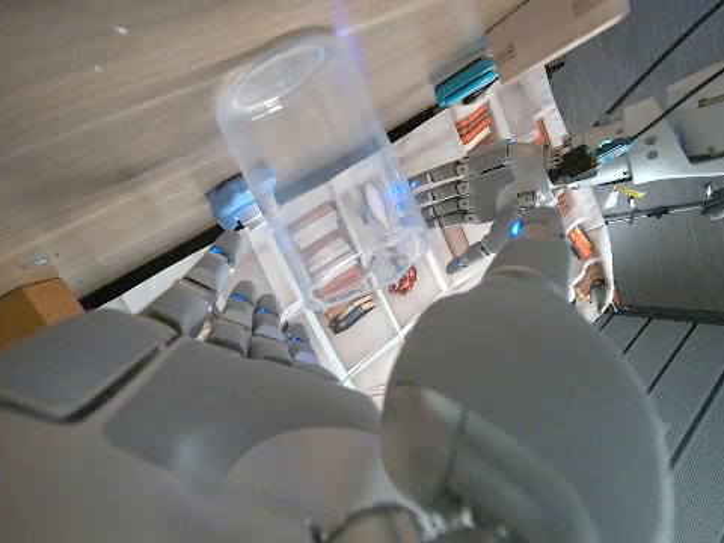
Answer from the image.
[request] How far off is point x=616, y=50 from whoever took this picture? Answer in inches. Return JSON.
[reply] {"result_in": 65.1}
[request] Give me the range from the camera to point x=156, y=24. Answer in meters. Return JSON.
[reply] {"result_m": 0.083}
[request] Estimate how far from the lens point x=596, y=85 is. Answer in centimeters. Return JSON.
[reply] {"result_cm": 177.1}
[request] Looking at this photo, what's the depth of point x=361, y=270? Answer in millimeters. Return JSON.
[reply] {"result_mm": 153}
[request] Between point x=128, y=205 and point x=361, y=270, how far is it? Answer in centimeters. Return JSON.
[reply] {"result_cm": 17.0}
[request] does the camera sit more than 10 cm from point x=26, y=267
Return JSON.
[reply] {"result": true}
